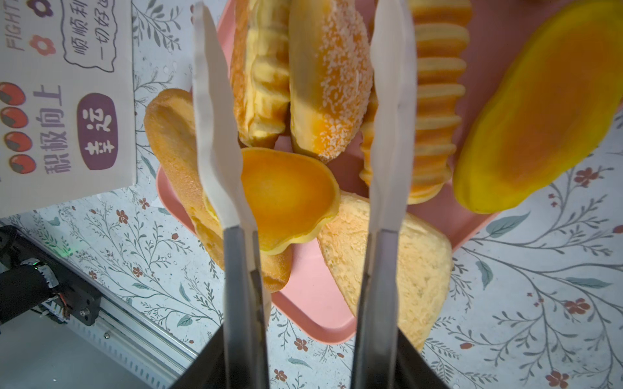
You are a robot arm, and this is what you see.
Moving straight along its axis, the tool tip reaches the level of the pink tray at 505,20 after 117 mm.
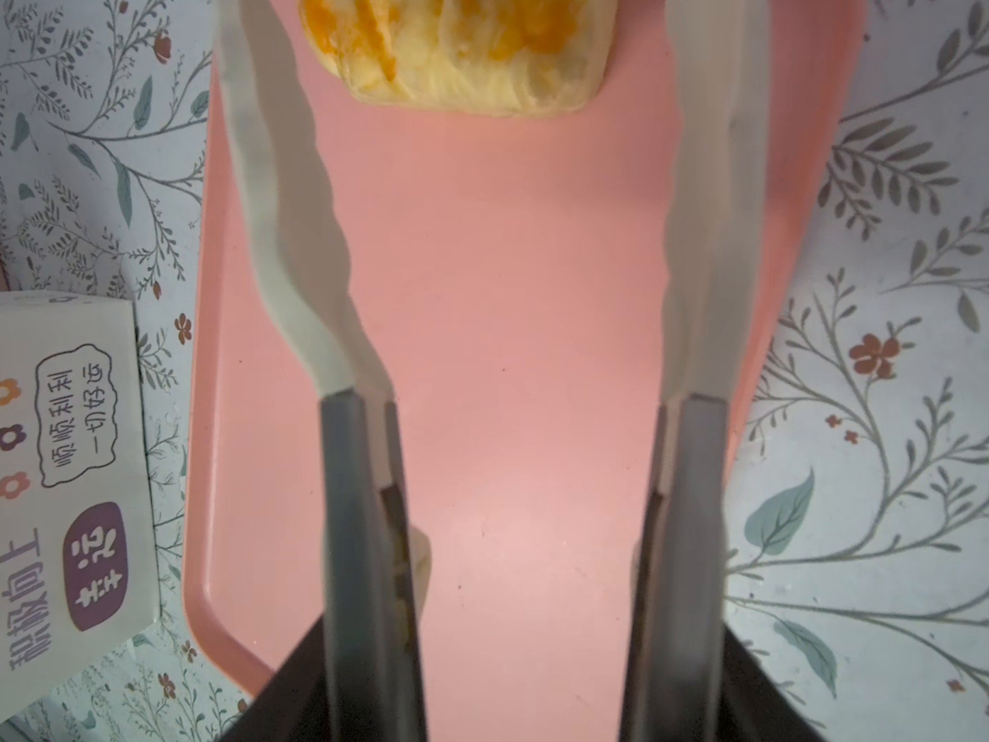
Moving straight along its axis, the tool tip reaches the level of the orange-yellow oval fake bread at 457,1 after 103 mm.
